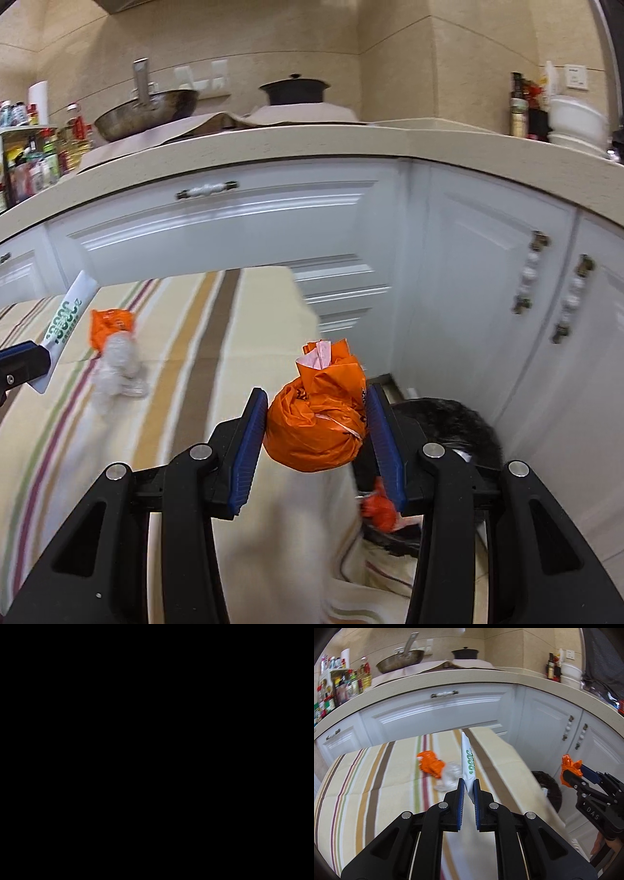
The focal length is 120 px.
Prompt: Find the depth of the surface at <438, 784>.
Response: 24 cm from the camera.

Prompt: What's the distance from my viewpoint to the white wrapper at <468, 762>?
Response: It's 14 cm away.

Prompt: does the surface at <545, 683> exceed 20 cm in distance from the camera
Answer yes or no.
Response: yes

Prompt: Estimate the distance from the camera to the surface at <403, 794>.
Response: Close to 22 cm.

Prompt: does the orange bag at <430, 764> sit further than 10 cm away from the lens
Answer yes or no.
Response: yes

Prompt: camera to the surface at <492, 744> distance pls
Response: 35 cm or so.

Prompt: Looking at this photo, what's the depth of the surface at <418, 721>?
Response: Estimated at 48 cm.

Prompt: I'd like to know the distance between the orange bag at <430, 764> and the surface at <403, 794>.
Response: 9 cm or so.

